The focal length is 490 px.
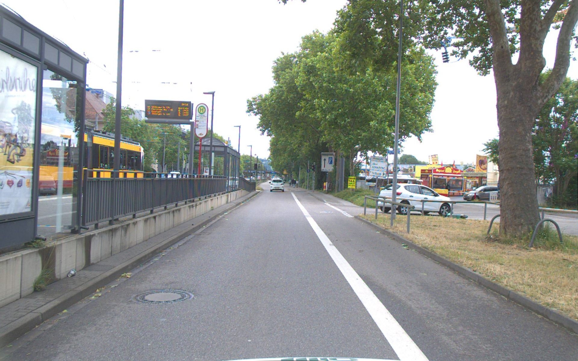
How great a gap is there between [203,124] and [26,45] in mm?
14707

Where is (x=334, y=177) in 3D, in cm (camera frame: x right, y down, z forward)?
(434, 3, 5130)

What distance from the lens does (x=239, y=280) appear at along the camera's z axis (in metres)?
7.35

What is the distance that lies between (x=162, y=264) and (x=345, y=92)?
93.3 feet

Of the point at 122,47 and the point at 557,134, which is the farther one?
the point at 557,134

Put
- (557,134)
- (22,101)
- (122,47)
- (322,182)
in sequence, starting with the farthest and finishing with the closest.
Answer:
(322,182), (557,134), (122,47), (22,101)

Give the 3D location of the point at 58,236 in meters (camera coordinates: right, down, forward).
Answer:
(-3.38, 0.82, 6.99)

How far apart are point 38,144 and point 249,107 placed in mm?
49952

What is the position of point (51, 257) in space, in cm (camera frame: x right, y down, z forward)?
(-304, 96, 609)

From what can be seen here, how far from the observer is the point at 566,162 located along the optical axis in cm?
3058

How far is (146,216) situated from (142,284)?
4.29m

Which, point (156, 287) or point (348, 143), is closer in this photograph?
point (156, 287)

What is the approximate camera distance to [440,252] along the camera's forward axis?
967cm

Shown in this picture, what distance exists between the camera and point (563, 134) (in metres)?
36.7

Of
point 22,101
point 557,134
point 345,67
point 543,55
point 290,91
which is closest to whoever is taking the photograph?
point 22,101

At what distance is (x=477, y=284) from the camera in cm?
732

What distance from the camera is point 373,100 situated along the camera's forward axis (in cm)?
3754

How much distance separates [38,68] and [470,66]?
57.1 feet

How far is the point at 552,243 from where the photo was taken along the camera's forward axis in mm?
11098

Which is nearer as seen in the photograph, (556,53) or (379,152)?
(556,53)

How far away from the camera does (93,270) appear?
24.2 feet

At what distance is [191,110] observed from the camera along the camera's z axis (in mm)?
17527

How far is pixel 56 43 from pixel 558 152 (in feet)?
108
